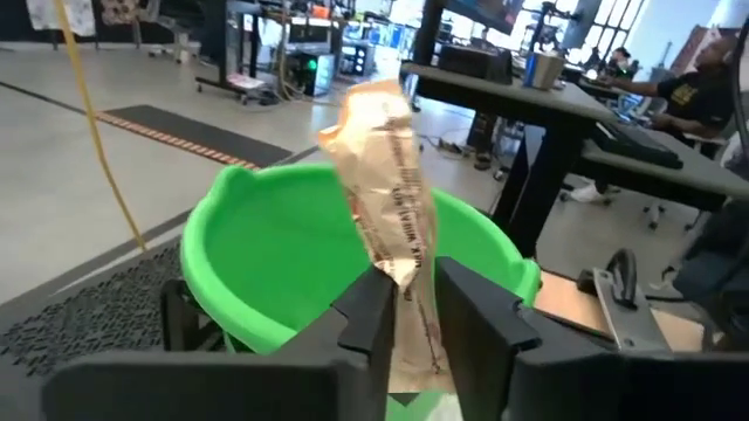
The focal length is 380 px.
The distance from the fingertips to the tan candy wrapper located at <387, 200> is 2.8 cm.
